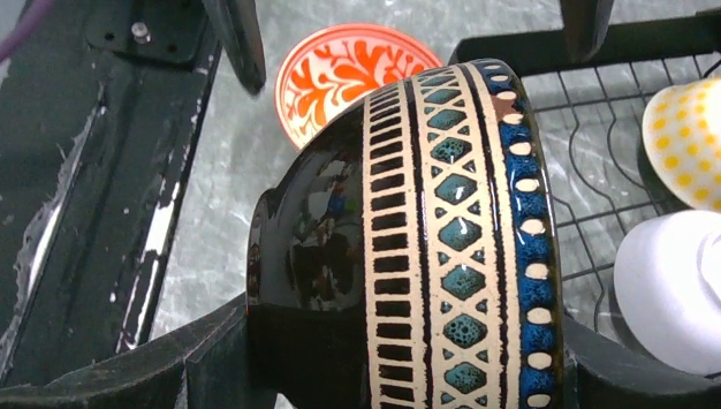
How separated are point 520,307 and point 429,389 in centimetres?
2.1

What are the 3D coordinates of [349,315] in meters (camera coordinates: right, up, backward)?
(-0.002, -0.020, -0.089)

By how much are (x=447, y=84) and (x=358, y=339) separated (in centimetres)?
5.4

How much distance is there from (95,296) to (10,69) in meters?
0.164

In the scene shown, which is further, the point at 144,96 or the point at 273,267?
the point at 144,96

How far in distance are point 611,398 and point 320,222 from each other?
59 millimetres

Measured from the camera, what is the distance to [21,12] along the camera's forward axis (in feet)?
1.207

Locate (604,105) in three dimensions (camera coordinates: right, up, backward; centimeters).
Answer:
(21.0, 8.6, -41.2)

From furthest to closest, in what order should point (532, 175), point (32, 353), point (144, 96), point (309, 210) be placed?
point (144, 96) > point (32, 353) > point (309, 210) > point (532, 175)

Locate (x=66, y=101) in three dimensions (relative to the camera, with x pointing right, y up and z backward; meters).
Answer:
(-0.188, 0.066, -0.346)

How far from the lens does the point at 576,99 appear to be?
1.350 ft

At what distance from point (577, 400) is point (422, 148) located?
0.050 m

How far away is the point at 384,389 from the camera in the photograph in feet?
0.284

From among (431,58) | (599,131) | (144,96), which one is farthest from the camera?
(599,131)

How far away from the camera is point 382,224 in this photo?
0.289 feet

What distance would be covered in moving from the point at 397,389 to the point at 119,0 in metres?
0.384

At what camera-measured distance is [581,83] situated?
1.375 feet

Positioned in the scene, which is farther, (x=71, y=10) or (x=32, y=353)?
(x=71, y=10)

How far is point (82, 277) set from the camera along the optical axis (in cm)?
30.7

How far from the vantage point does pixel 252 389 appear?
115mm

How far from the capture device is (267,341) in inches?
4.29

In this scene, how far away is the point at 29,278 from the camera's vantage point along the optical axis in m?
0.301

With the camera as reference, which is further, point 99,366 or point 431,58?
point 431,58
